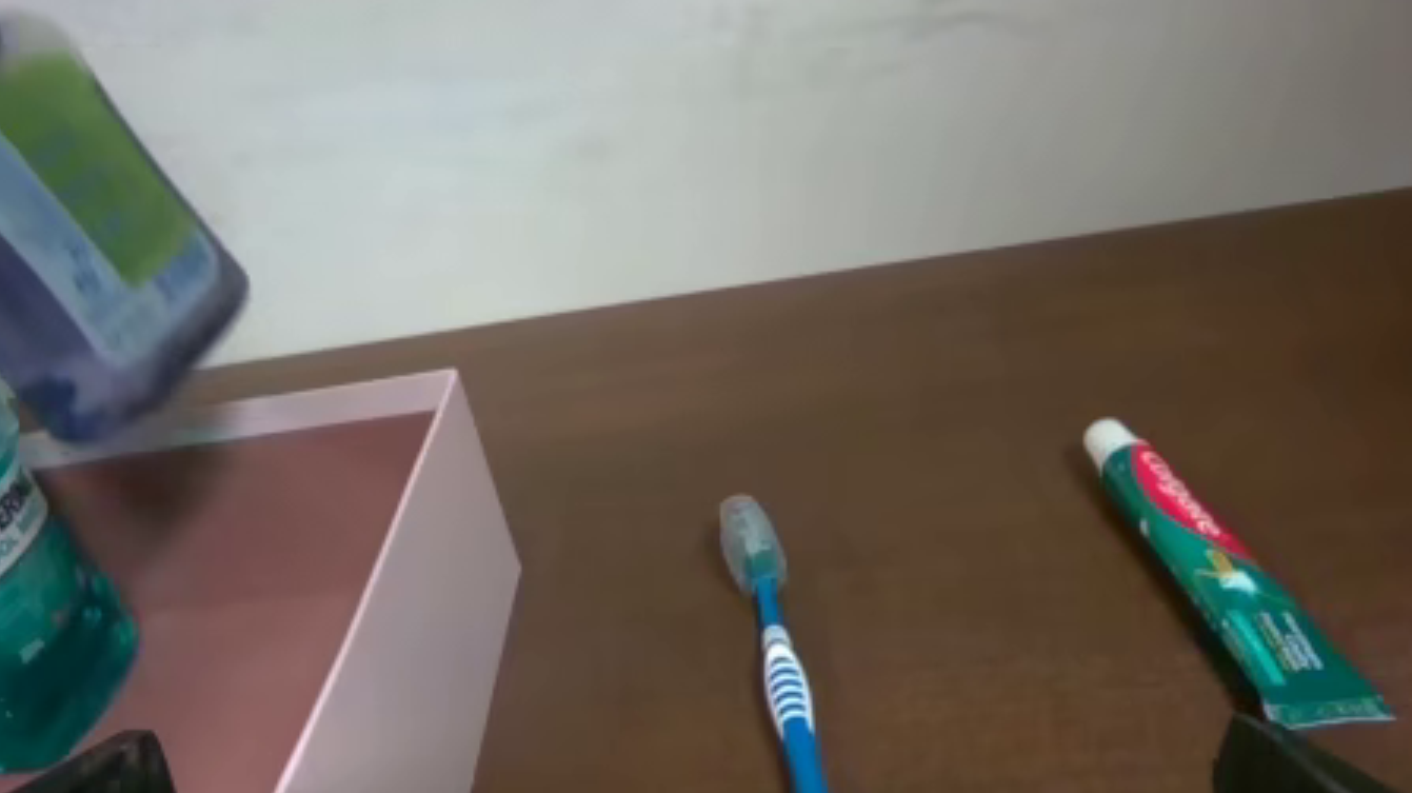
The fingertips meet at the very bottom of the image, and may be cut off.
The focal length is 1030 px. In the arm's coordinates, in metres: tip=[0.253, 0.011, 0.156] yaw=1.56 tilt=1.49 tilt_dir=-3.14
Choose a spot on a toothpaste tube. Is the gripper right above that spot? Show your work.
Toothpaste tube: at (1312, 687)
Where the gripper would land: below the image
Error right in the image ≈ 0.154 m
Error up in the image ≈ 0.144 m
Image right, in the arm's axes = (cos(yaw), sin(yaw)) = (cos(1.56), sin(1.56)) = (0.011, 1.000)
Image up, in the arm's axes = (-sin(yaw), cos(yaw)) = (-1.000, 0.011)
Move = error right * image right + error up * image up = 0.154 * (0.011, 1.000) + 0.144 * (-1.000, 0.011) = (-0.142, 0.156) m
Target = tip + move = (0.253, 0.011) + (-0.142, 0.156) = (0.111, 0.167) m
Length of the move = sqrt((-0.142)^2 + 0.156^2) = 0.211 m
Lined up (within 0.02 m)? 0.211 >= 0.02, so no
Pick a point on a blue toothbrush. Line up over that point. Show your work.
Blue toothbrush: at (750, 541)
Where the gripper would land: below the image
Error right in the image ≈ 0.003 m
Error up in the image ≈ 0.234 m
Image right, in the arm's axes = (cos(yaw), sin(yaw)) = (cos(1.56), sin(1.56)) = (0.011, 1.000)
Image up, in the arm's axes = (-sin(yaw), cos(yaw)) = (-1.000, 0.011)
Move = error right * image right + error up * image up = 0.003 * (0.011, 1.000) + 0.234 * (-1.000, 0.011) = (-0.234, 0.006) m
Target = tip + move = (0.253, 0.011) + (-0.234, 0.006) = (0.019, 0.017) m
Length of the move = sqrt((-0.234)^2 + 0.006^2) = 0.234 m
Lined up before moving (within 0.02 m)? 0.234 >= 0.02, so no
